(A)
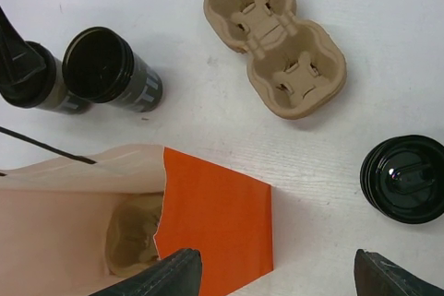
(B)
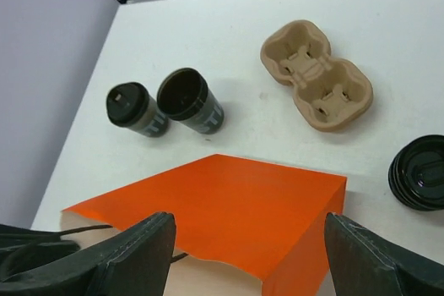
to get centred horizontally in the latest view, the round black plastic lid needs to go right.
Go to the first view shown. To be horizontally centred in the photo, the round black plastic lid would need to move left.
